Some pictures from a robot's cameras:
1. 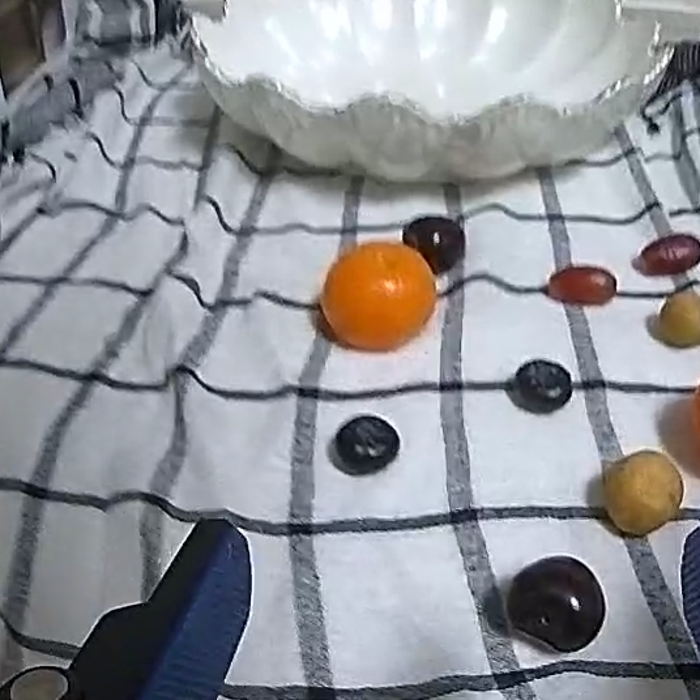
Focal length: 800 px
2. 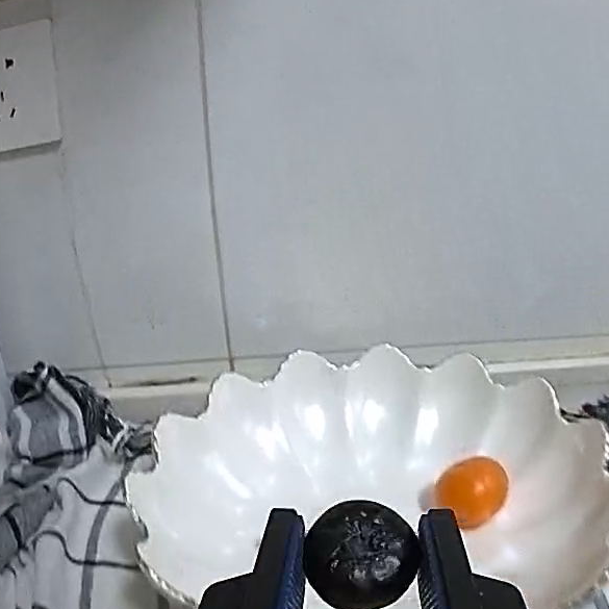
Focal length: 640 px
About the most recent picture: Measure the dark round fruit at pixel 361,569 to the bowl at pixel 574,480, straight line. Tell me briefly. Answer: Straight line: 0.299 meters.
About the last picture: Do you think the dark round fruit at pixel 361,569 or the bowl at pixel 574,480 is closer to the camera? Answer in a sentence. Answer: The dark round fruit sits closer.
